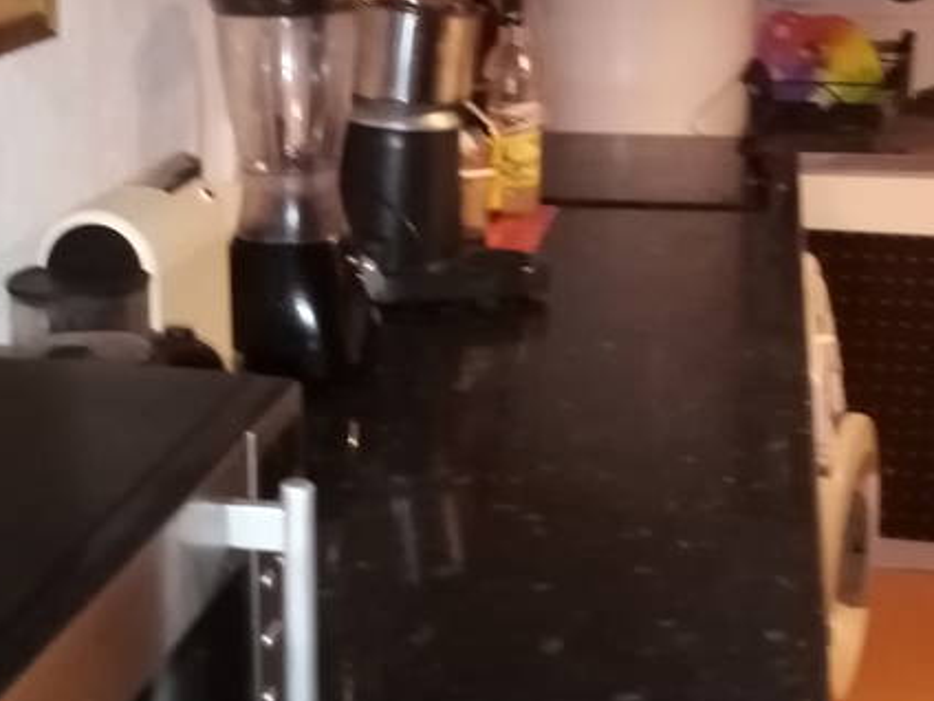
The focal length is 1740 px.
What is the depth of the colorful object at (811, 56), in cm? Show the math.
Edges: (753, 59), (884, 59)
True span ≈ 25.4 cm
Span in pixels = 884 - 753 = 131 px
Depth = focal length · true span / span in pixels = 1740 · 25.4 / 131 = 337.4 cm
